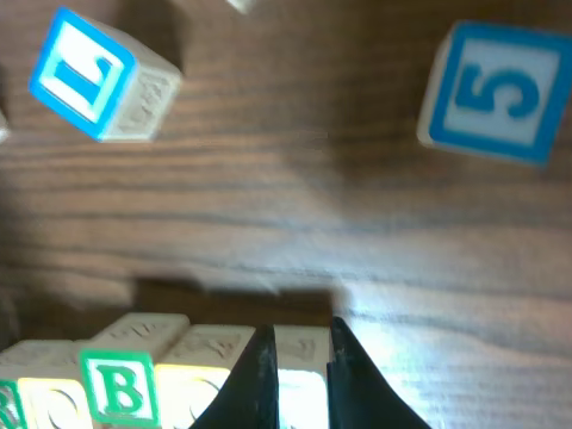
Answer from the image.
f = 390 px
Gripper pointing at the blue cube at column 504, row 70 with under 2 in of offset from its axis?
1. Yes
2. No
2
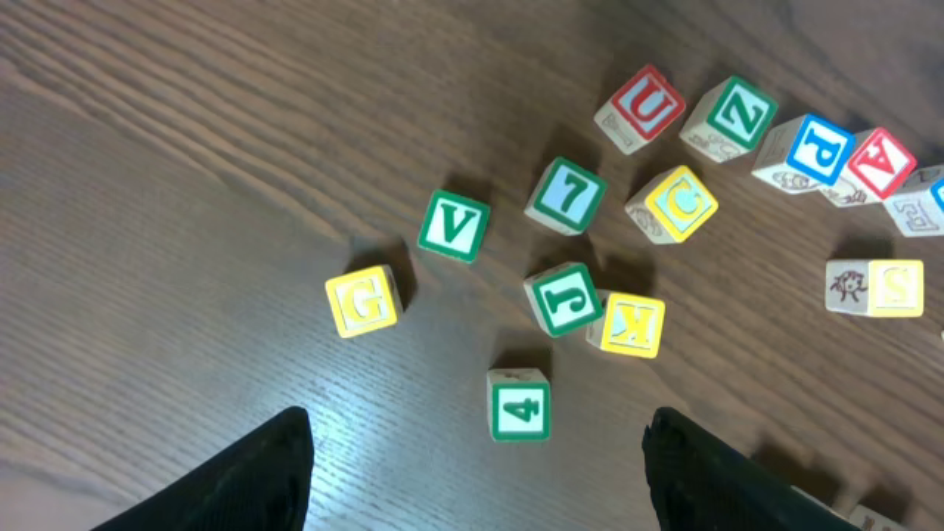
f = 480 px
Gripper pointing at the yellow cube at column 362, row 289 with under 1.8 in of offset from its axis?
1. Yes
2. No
2
